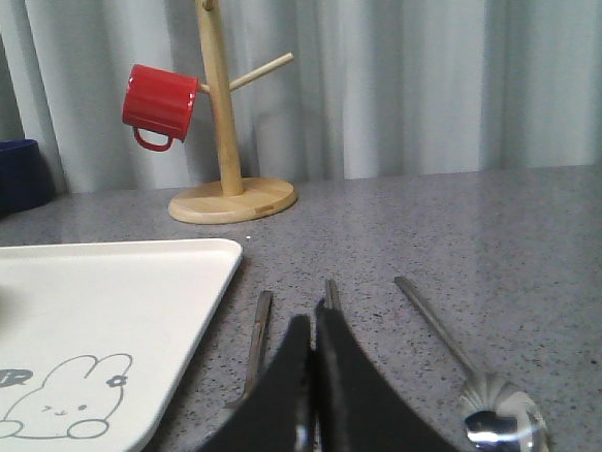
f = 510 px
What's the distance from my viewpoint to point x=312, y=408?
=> 0.088 m.
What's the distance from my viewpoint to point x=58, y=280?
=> 0.432 m.
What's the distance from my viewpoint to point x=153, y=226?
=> 0.550 m.
